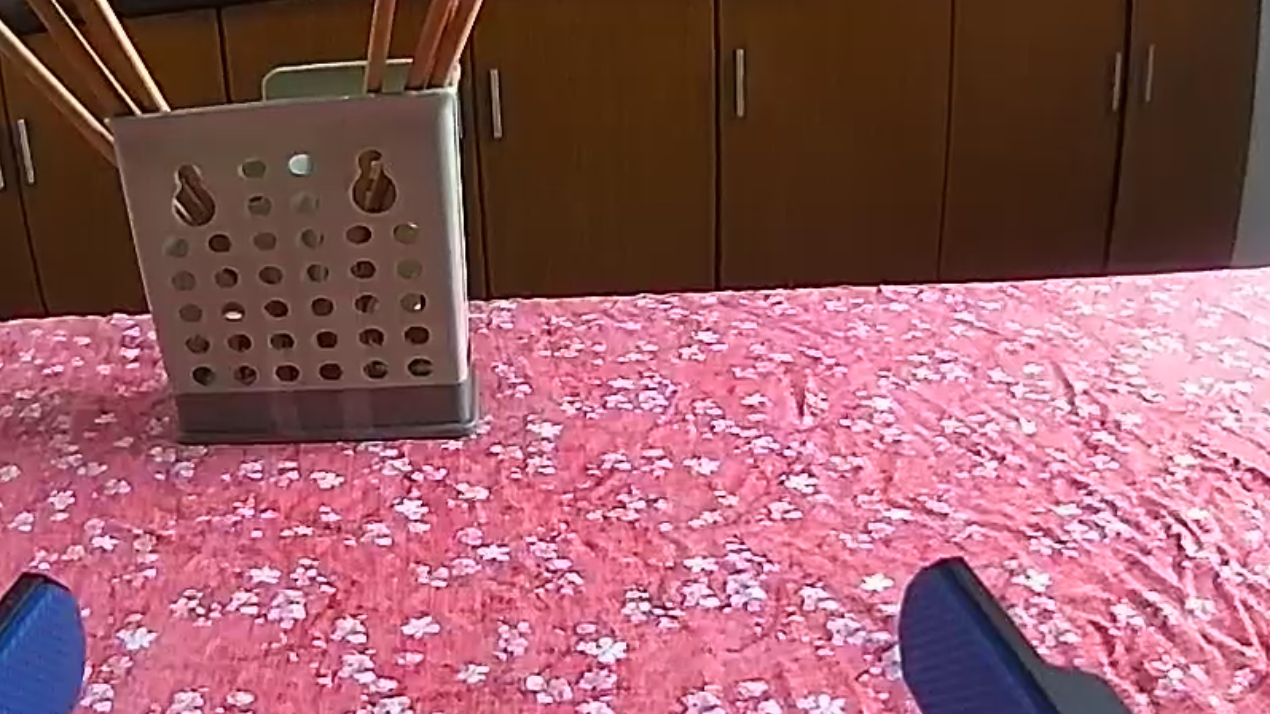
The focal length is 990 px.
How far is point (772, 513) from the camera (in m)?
0.340
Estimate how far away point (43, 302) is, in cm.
157.4
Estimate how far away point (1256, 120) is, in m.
1.525
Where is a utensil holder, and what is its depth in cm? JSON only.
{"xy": [297, 233], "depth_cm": 36.9}
